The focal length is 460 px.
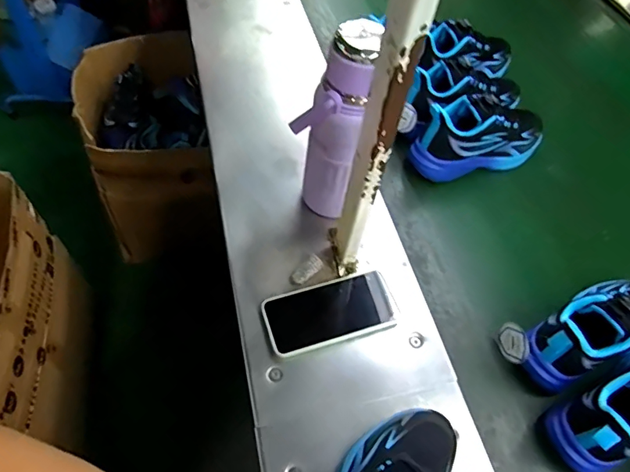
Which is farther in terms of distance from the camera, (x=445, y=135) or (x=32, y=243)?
(x=32, y=243)

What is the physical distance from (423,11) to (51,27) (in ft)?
5.616

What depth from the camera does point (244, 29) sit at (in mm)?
938

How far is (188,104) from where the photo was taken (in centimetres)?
133.8

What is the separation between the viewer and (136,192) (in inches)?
43.98

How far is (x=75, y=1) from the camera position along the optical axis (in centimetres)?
162.8

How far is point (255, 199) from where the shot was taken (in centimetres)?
67.5

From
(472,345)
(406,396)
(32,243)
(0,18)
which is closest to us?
(406,396)

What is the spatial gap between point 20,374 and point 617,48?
4.536ft

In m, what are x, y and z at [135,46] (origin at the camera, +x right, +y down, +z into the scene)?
(-0.484, -0.511, 1.233)

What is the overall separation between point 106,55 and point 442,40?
0.852 meters

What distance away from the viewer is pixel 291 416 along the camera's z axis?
506mm

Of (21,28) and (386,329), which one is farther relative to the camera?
(21,28)

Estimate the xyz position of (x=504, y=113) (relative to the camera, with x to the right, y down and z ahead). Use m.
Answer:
(0.286, -0.185, 0.693)

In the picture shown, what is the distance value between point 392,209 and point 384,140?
29.7cm

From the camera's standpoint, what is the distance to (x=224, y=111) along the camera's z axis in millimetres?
771

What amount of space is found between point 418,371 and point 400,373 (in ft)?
0.073

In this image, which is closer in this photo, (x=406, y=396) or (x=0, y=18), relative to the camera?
(x=406, y=396)

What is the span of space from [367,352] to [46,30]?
1.676 metres

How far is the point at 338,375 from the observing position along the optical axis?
53.3 cm

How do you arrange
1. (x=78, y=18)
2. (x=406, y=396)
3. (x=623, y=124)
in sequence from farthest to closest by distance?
(x=78, y=18)
(x=623, y=124)
(x=406, y=396)

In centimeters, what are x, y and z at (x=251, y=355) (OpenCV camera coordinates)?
(-7.5, 14.0, 53.6)

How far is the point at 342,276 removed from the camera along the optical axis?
601 mm
